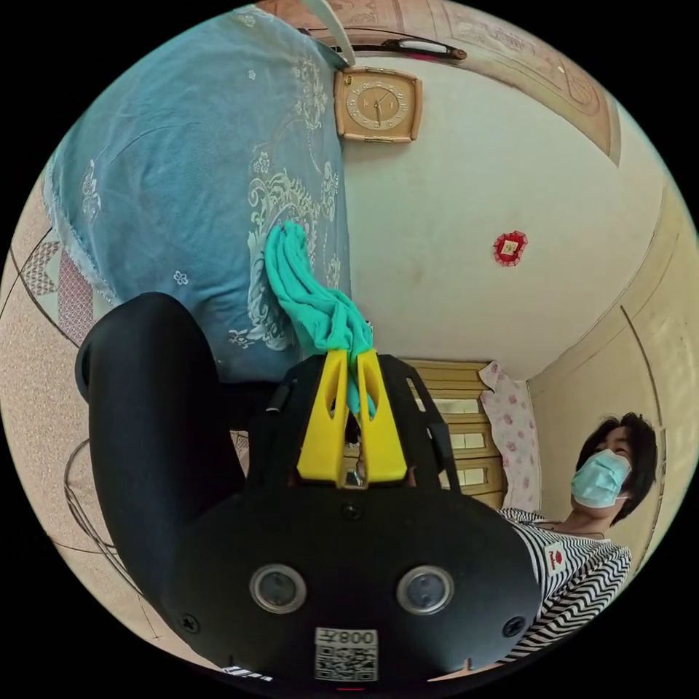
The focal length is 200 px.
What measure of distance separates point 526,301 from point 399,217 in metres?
1.339

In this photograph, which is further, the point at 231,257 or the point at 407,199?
the point at 407,199

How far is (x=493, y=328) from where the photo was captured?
173.1cm

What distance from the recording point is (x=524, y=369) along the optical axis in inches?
91.32

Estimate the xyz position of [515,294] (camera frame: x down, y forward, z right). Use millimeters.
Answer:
(-510, 1337, 1363)

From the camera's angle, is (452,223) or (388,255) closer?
(452,223)

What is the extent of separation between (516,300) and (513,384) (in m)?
1.215

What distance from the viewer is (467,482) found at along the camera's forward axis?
1612mm

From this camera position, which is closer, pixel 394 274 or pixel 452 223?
pixel 452 223

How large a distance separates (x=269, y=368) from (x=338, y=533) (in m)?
0.420

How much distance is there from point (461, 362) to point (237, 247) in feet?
8.373

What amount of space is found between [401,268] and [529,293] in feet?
3.788

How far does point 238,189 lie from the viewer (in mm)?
197

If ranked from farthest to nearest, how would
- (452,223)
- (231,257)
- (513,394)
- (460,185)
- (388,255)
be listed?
(513,394)
(388,255)
(452,223)
(460,185)
(231,257)

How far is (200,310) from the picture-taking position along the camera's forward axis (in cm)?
25.4

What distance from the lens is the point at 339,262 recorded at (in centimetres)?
97.5

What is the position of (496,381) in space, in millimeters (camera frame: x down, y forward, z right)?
(309, 2043, 1698)

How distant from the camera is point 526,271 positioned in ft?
3.701

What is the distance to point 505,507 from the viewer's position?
1290 mm

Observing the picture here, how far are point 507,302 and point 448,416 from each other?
1.273 metres

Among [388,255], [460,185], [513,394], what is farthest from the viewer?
[513,394]

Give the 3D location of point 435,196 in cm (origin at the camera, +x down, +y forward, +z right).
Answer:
(-88.9, 87.7, 46.8)

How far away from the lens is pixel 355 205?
0.989 m
